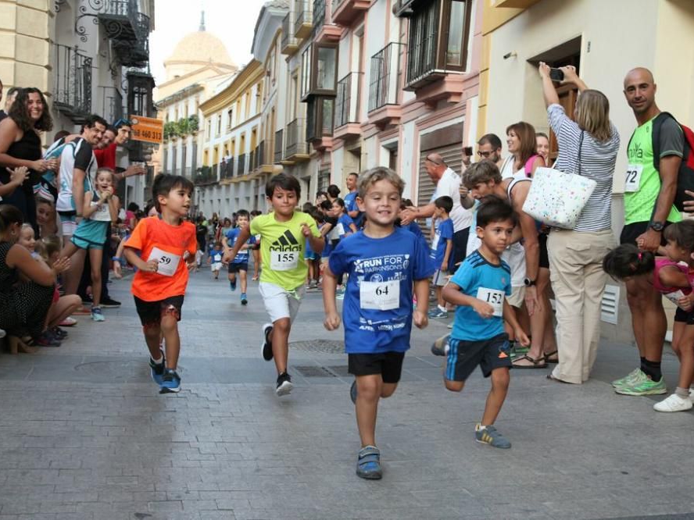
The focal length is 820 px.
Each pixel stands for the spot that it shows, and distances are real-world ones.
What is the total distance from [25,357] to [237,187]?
1774 inches

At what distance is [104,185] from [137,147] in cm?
2399

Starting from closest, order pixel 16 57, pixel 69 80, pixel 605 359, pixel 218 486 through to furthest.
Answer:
pixel 218 486, pixel 605 359, pixel 16 57, pixel 69 80

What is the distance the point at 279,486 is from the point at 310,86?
985 inches

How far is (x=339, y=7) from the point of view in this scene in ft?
80.5

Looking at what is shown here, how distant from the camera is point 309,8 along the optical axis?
3110 centimetres

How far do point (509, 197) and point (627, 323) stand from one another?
9.31 feet

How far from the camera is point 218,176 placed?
57.1 metres

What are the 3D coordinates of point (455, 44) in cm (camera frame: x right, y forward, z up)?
(209, 1579, 415)

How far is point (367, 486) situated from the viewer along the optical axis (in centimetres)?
401

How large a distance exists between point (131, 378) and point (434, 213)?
4.46 m

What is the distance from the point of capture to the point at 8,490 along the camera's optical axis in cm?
372

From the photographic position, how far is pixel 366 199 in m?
4.45

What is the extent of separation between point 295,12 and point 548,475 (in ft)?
106

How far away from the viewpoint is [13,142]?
8.43 meters

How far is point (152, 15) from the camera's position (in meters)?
42.6

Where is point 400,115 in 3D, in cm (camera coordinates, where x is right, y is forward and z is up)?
(128, 1959, 347)

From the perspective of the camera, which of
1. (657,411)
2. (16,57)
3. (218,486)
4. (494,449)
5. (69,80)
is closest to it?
(218,486)

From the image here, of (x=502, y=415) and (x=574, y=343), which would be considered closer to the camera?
(x=502, y=415)

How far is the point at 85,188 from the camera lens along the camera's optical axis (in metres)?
9.35

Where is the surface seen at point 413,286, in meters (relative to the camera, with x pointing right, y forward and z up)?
(0.39, 4.83, -0.15)

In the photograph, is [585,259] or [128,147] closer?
[585,259]

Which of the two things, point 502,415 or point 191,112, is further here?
point 191,112
